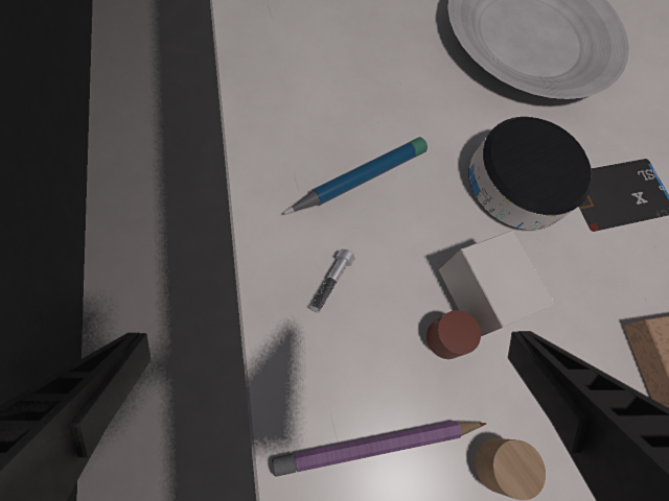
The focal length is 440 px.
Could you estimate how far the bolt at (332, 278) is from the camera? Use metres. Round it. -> 0.30 metres, roughly.
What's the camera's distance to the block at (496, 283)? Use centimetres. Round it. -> Roughly 27 centimetres.
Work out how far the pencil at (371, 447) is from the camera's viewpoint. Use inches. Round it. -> It's 10 inches away.
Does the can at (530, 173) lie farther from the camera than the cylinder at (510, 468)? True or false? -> true
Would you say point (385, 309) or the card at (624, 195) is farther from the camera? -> The card at (624, 195) is further away.
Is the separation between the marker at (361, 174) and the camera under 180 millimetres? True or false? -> false
